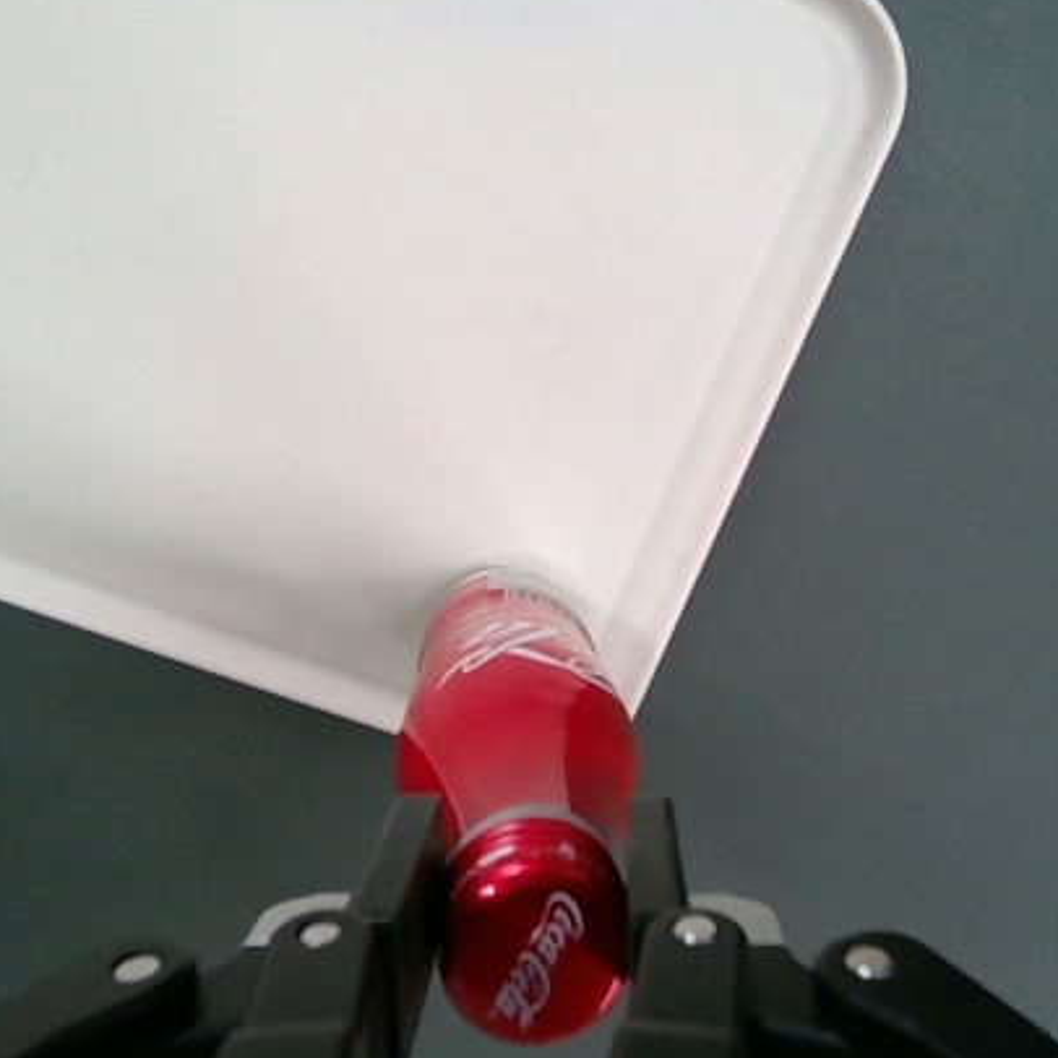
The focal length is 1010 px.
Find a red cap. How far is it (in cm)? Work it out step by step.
Position in the image: (538, 902)
Endpoints: (529, 1044), (540, 820)
Span in pixels = √((540 − 529)² + (1044 − 820)²) = 224 px
Physical span ≈ 3.0 cm
Distance = focal length × physical span / span in pixels = 1010 × 3.0 / 224 = 13.5 cm
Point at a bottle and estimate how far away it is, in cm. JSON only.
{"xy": [514, 725], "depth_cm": 18.3}
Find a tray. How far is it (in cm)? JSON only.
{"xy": [243, 259], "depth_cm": 29.1}
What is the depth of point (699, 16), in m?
0.291
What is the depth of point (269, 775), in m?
0.326
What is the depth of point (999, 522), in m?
0.337
